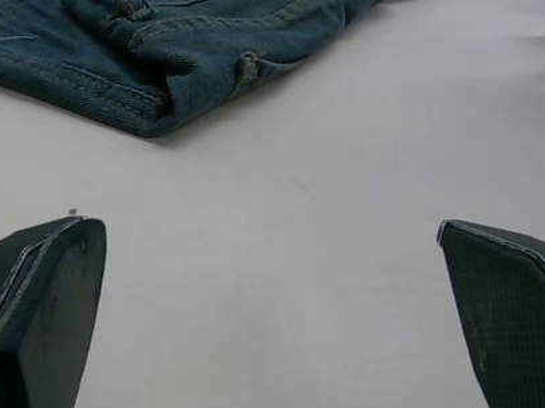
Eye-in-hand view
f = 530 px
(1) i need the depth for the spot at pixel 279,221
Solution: Depth: 19.4 cm.
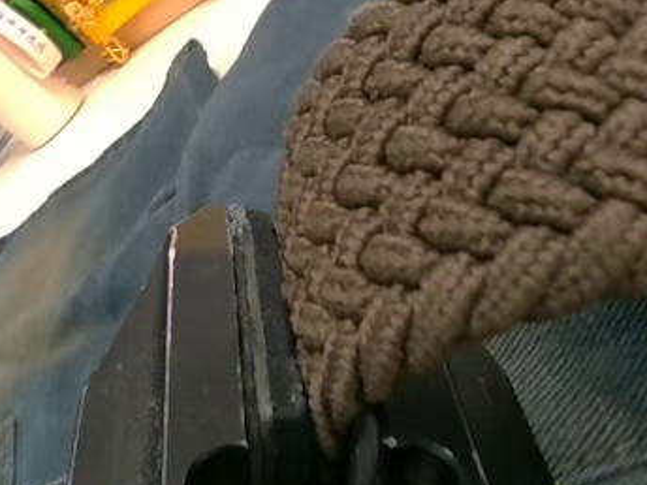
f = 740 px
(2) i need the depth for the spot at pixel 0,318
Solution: Depth: 35.9 cm.
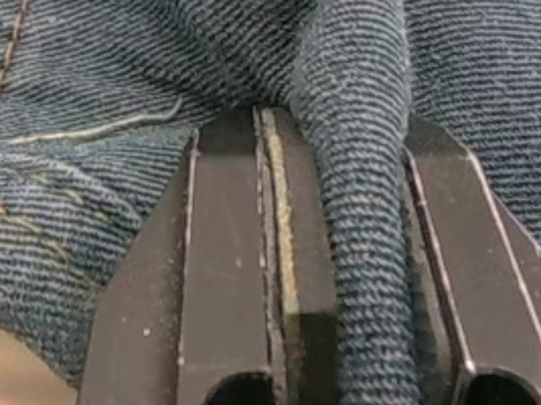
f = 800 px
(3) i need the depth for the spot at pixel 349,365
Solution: Depth: 6.6 cm.
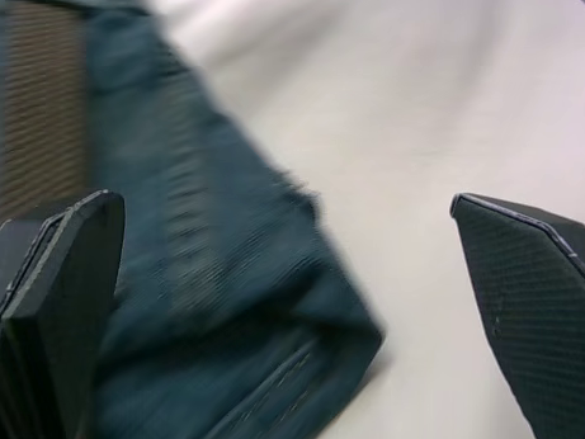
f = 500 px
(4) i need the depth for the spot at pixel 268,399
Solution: Depth: 13.2 cm.
